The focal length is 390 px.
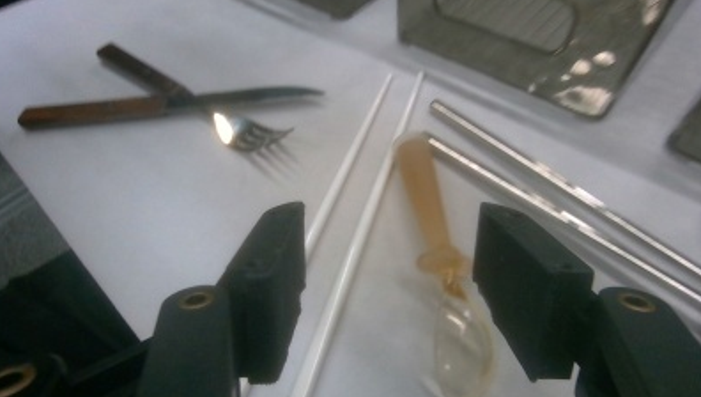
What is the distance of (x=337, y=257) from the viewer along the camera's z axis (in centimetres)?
18.6

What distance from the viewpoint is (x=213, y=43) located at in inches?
12.03

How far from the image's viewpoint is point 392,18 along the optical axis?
30.4 cm

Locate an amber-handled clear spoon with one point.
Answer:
(441, 257)

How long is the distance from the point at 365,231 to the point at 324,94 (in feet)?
0.360

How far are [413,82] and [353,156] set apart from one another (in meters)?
0.075

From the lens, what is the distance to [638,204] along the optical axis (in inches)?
7.37

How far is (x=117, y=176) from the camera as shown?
0.759 feet

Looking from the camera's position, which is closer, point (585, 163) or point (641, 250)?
point (641, 250)

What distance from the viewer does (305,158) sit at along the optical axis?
22.6 centimetres

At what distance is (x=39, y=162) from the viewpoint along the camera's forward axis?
24.4 cm

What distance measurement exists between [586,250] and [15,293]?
1.180 feet

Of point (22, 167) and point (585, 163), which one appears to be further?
point (22, 167)

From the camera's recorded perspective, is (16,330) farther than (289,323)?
Yes

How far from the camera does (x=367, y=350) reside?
15.9cm

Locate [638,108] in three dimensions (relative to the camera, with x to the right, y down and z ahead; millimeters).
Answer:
(170, -53, 224)

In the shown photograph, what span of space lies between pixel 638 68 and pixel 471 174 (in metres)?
0.143

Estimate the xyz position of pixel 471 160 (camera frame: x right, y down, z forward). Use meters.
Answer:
(0.067, -0.021, 0.212)
